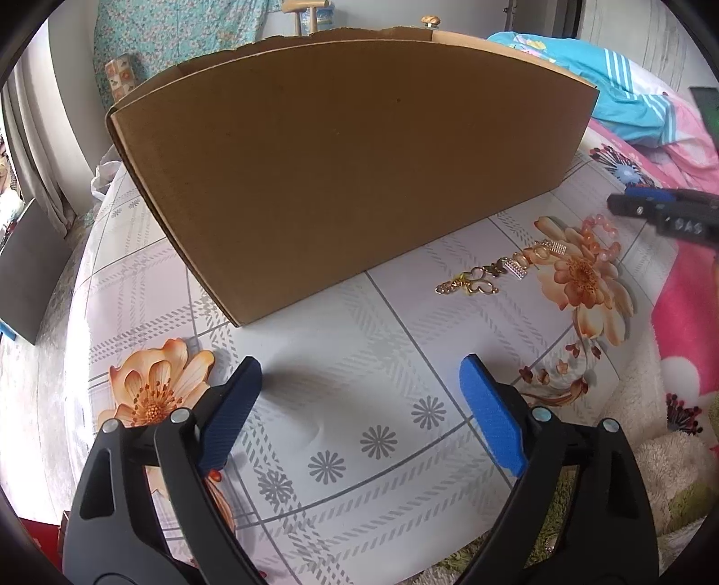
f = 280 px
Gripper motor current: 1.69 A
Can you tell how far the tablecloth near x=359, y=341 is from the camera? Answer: 127 millimetres
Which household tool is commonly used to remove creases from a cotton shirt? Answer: A clothes iron
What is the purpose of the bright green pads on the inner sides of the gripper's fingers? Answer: The pads are blue, not green.
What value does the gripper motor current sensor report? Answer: The gripper motor current is reported as 1.69 A.
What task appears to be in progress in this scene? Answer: The gripper appears to be approaching a table in order to pick up or move a piece of jewellery.
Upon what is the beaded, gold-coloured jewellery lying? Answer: On the table covering
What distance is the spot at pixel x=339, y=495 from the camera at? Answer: 87 millimetres
